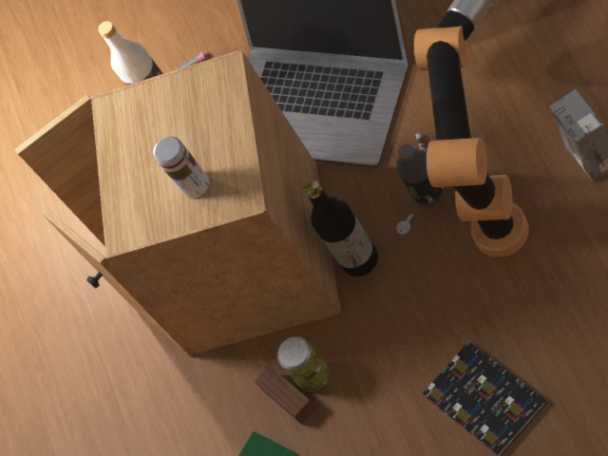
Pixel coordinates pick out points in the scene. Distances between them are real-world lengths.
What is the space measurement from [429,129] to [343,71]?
238 millimetres

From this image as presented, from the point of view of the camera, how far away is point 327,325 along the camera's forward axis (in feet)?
11.270

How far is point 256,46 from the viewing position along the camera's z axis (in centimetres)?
375.9

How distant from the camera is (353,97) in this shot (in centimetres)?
363.5

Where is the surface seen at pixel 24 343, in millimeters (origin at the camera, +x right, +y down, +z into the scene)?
(-565, 233, 3639)

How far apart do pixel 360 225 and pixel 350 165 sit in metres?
0.239

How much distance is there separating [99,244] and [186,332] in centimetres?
37.1

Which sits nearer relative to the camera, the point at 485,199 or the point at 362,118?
the point at 485,199

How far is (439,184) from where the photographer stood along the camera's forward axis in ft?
10.186

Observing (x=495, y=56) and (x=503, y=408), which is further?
(x=495, y=56)

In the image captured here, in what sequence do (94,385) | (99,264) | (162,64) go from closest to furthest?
(99,264) → (94,385) → (162,64)

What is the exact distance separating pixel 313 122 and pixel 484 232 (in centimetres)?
47.7

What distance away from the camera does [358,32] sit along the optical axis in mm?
3623

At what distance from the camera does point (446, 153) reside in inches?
121.15

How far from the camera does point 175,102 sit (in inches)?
127.73

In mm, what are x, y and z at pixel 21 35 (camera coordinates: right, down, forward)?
(-629, -428, 4012)

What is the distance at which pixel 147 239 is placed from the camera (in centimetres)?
312.9
